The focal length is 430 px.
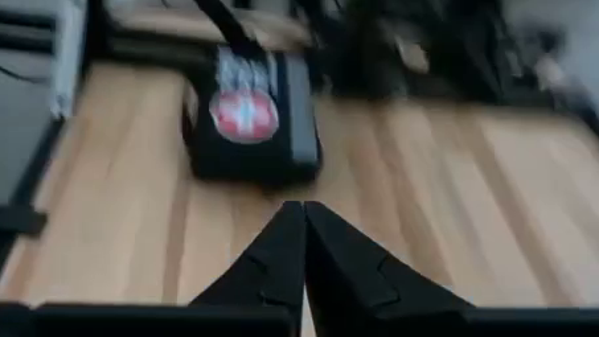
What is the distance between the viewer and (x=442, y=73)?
1.310 ft

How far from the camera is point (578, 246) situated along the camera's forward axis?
0.503 meters

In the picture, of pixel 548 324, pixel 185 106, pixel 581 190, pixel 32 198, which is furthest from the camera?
pixel 581 190

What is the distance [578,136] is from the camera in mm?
654

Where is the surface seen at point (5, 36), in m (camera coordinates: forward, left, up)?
(0.513, 0.379, 0.170)

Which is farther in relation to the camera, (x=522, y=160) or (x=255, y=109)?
(x=522, y=160)

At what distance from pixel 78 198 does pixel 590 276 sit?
1.725 ft

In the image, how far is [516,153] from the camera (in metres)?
0.594

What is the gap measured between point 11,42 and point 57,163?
0.222 meters

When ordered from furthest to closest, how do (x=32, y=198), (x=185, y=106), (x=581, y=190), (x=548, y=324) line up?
(x=581, y=190)
(x=185, y=106)
(x=32, y=198)
(x=548, y=324)

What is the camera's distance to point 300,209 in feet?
0.329

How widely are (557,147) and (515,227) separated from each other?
7.72 inches

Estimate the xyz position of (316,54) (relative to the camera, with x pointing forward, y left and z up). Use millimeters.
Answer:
(605, -23, 161)

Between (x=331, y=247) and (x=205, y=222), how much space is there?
34.8 centimetres

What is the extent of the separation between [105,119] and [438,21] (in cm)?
36.5

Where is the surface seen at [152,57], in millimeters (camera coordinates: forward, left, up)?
(550, 195, 148)

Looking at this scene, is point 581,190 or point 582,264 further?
point 581,190

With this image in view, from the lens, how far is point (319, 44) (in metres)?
0.621

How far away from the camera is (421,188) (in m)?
0.511

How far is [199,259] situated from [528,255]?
0.343 metres

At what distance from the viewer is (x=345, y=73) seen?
0.597 m

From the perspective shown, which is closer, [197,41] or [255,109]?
[255,109]

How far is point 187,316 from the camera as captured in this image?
3.5 centimetres
